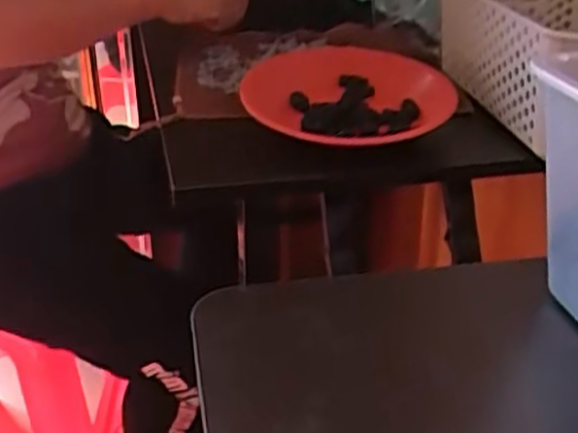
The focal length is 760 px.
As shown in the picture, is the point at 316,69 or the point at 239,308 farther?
the point at 316,69

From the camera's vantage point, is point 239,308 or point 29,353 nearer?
point 239,308

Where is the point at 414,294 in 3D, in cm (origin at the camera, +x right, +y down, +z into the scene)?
(7.7, 4.8, 46.7)

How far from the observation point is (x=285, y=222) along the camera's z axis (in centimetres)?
68.7

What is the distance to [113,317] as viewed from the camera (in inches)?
37.99

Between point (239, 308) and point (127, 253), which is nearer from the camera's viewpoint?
point (239, 308)

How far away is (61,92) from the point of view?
1062 mm

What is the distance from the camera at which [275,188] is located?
0.64 meters

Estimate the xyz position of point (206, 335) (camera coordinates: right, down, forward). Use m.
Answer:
(-0.047, 0.067, 0.435)

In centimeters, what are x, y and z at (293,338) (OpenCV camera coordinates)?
(0.3, 6.8, 42.4)

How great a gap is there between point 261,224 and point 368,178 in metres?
0.10

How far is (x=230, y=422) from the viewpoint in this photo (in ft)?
1.24

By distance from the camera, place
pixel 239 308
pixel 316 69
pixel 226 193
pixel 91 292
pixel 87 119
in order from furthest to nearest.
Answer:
1. pixel 87 119
2. pixel 91 292
3. pixel 316 69
4. pixel 226 193
5. pixel 239 308

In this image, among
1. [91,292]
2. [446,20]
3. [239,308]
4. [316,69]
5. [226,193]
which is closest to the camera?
[239,308]

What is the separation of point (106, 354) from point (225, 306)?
1.782ft

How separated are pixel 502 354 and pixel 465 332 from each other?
26mm

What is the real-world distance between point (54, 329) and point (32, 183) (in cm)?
18.5

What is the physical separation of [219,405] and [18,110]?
727mm

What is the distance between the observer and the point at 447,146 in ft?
2.14

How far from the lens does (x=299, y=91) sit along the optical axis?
75.8cm

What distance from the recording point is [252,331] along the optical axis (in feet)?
1.42

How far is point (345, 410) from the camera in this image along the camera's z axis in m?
0.38

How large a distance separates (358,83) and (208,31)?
29.0cm
